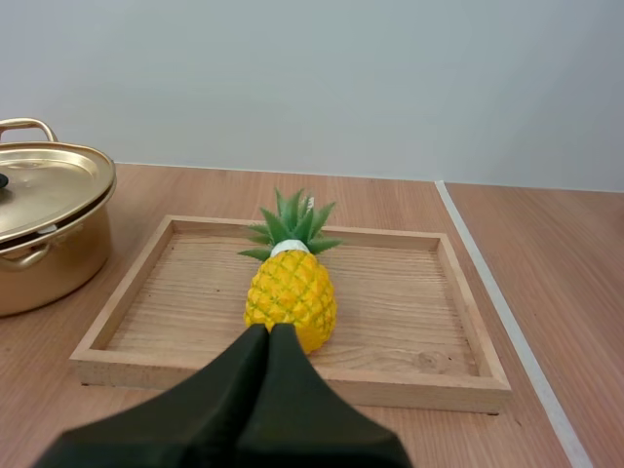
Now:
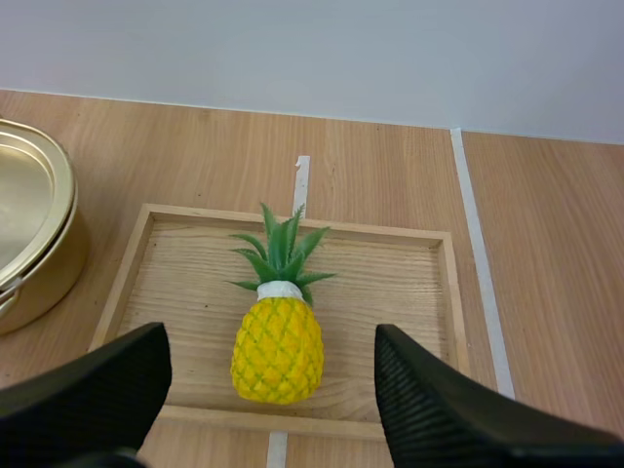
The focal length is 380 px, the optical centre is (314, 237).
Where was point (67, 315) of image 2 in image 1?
[79, 302]
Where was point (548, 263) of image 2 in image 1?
[544, 265]
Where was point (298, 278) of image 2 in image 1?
[309, 242]
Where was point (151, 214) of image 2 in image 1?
[172, 222]
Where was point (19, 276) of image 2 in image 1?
[55, 225]
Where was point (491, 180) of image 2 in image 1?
[477, 212]
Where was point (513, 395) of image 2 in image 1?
[538, 367]
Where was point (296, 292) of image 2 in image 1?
[308, 251]
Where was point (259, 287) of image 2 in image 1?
[273, 250]
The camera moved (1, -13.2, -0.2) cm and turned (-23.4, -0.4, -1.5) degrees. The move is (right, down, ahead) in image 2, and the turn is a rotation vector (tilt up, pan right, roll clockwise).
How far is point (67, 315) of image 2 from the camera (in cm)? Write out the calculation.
Same point in image 1: (79, 302)
Lens distortion: small
With the camera's turn undone = (79, 302) rotated by (23.4, 0.4, 1.5) degrees = (79, 138)
Shift in y = 138 - 315 = -177 px
Pixels from centre = 138 - 237 = -99 px
Depth = (focal length · move down - pixels from centre · move ahead) / shift = (380 · (-13.2) - (-99) · (-0.2)) / (-177) = (-5016 - 19.8) / (-177) = -5035.8 / (-177) = 28.5 cm
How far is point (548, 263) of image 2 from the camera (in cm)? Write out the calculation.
Same point in image 1: (544, 265)
Lens distortion: small
With the camera's turn undone = (544, 265) rotated by (23.4, 0.4, 1.5) degrees = (561, 111)
Shift in y = 111 - 263 = -152 px
Pixels from centre = 111 - 237 = -126 px
Depth = (focal length · move down - pixels from centre · move ahead) / shift = (380 · (-13.2) - (-126) · (-0.2)) / (-152) = (-5016 - 25.2) / (-152) = -5041.2 / (-152) = 33.2 cm
